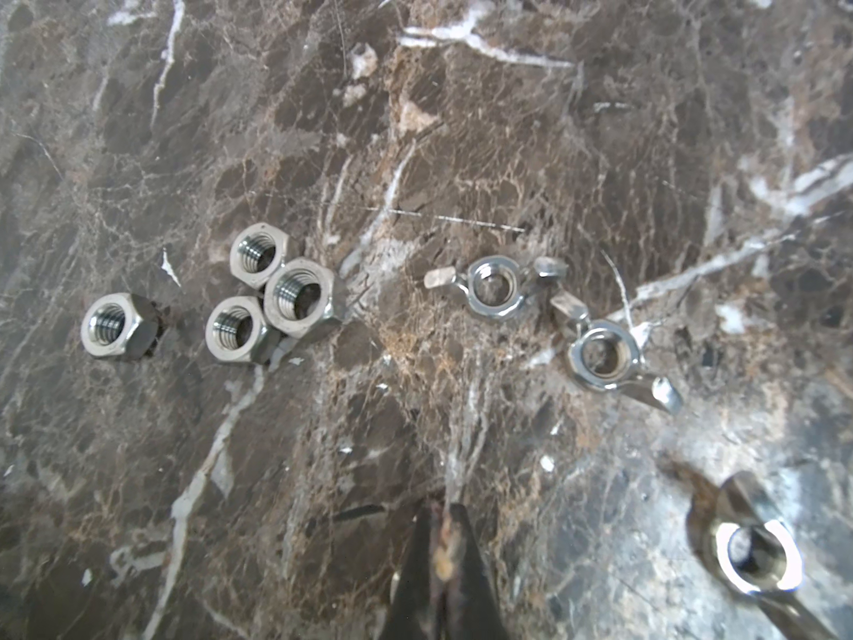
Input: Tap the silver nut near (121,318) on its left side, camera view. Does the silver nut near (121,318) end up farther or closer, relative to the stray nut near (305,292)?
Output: closer
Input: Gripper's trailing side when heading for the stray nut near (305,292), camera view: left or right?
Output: right
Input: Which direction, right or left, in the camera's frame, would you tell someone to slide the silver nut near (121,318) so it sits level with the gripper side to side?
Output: right
